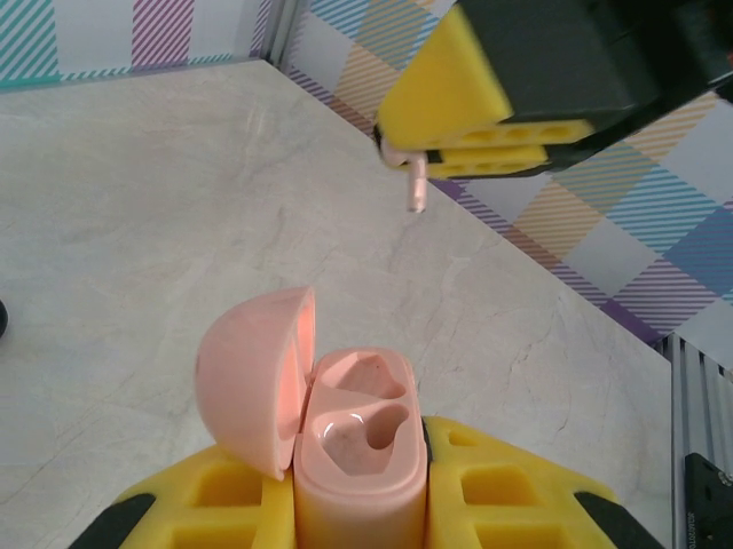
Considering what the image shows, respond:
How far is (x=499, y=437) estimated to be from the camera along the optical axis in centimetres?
37.5

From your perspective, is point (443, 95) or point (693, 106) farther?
point (693, 106)

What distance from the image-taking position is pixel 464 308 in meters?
0.472

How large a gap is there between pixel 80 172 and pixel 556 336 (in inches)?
19.79

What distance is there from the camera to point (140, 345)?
0.998 ft

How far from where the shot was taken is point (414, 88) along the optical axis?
134 millimetres

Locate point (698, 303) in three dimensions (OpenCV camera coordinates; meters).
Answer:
(0.447, 0.037, 0.589)

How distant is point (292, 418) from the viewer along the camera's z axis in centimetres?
6.9

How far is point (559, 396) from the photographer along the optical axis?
0.438 m

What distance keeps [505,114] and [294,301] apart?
82 mm

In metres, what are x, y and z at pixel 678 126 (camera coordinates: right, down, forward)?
(0.372, -0.175, 0.520)

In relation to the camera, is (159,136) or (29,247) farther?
(159,136)

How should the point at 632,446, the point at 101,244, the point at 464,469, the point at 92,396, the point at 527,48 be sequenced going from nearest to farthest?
the point at 464,469, the point at 527,48, the point at 92,396, the point at 101,244, the point at 632,446

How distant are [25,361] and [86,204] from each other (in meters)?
0.150

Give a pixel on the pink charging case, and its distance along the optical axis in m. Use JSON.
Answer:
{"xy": [355, 446], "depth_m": 0.073}

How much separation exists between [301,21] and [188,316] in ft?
1.854

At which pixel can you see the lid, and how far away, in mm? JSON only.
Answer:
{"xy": [259, 371], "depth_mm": 61}

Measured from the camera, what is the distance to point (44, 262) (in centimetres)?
31.7

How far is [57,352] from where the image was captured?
280mm
